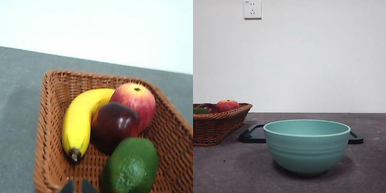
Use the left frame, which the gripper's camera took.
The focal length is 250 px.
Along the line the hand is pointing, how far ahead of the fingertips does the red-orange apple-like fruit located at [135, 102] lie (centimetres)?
Approximately 22.9 cm.

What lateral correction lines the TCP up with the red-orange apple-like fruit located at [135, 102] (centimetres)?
Right 7.8 cm.

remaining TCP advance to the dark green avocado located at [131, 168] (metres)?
Approximately 0.107 m.

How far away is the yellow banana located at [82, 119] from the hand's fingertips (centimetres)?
Approximately 20.1 cm.

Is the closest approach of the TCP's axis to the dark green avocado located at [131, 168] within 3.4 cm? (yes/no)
No.

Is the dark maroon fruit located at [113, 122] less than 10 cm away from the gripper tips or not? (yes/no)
No.

